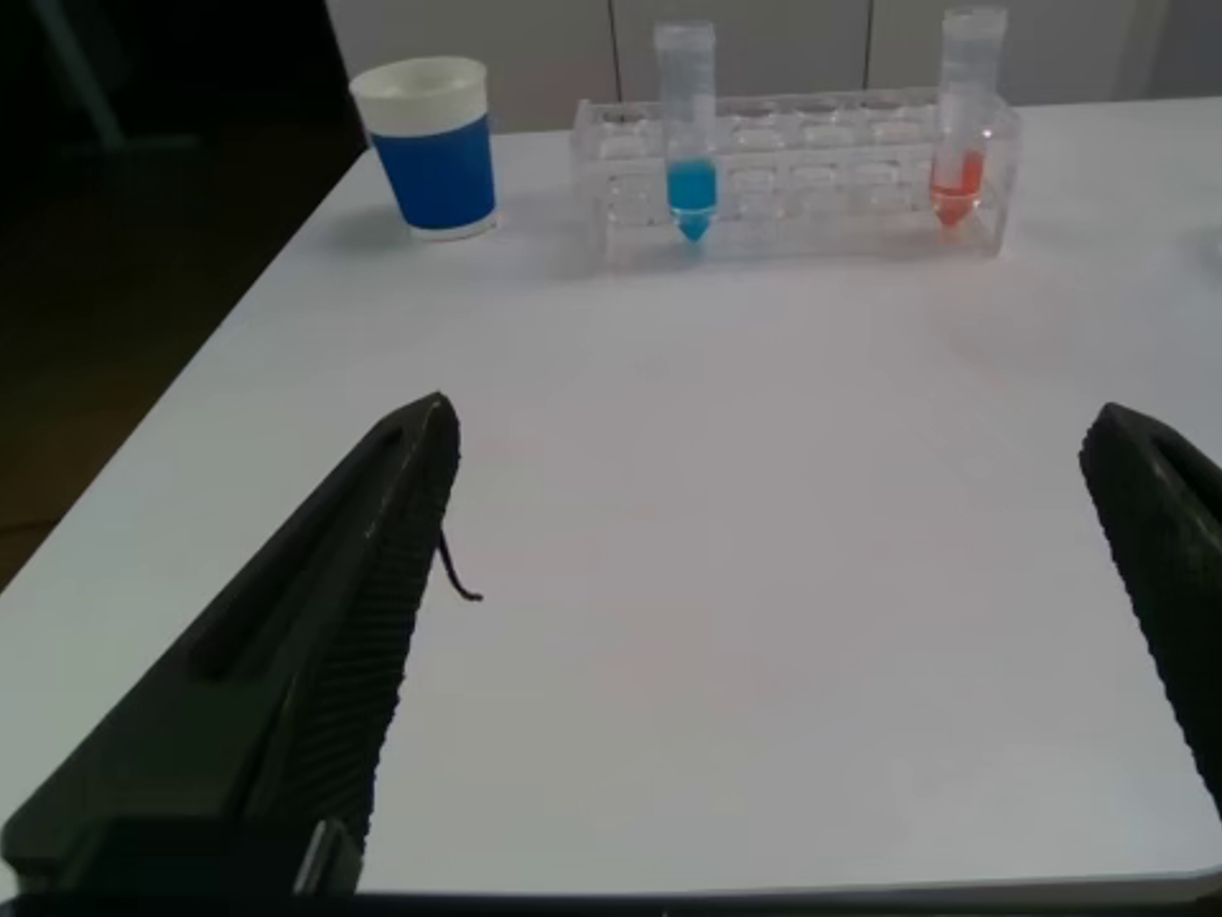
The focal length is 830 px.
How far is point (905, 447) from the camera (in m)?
0.34
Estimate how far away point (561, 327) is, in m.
0.43
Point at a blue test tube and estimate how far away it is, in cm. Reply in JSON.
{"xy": [683, 36], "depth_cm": 41.4}
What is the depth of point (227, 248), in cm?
224.4
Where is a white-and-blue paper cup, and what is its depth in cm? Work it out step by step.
Location: (421, 98)
Edges: (416, 58), (430, 239)
Apparent size = √((430 - 416)² + (239 - 58)²) = 182 px
Actual size ≈ 10.7 cm
Depth = focal length × actual size / apparent size = 830 × 10.7 / 182 = 48.8 cm
